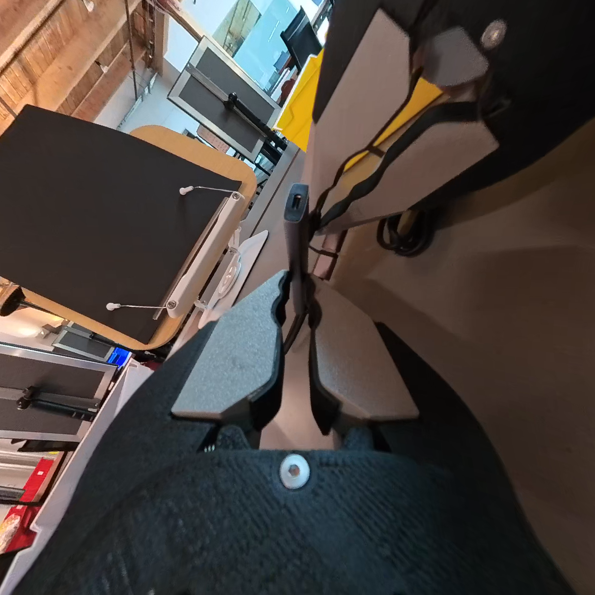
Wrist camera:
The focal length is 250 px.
Operator: Can you tell how far point (585, 571) is from the camera?
[A] 0.034 meters
[B] 0.071 meters
Robot: B
Operator: Now determine: point (27, 278) or point (213, 332), which is farther from the camera?
[A] point (27, 278)
[B] point (213, 332)
Robot: A
Operator: whether point (317, 394) is farther from the viewer than point (367, 191)
[A] No
[B] Yes
Robot: A
Operator: How far is point (15, 525) from where the picture was taken?
[A] 1.813 meters
[B] 5.658 meters
[C] 3.203 meters
Robot: A
Operator: Say the depth of point (371, 436).
[A] 0.060 meters
[B] 0.032 meters
Robot: A
Operator: Point (213, 332) is how far from point (15, 525)?
[A] 1.632 meters
[B] 5.978 meters
[C] 3.124 meters
Robot: C
Operator: Distance from point (585, 571) to point (367, 191)?
[A] 0.289 meters
[B] 0.151 meters
[C] 0.553 meters
Robot: B
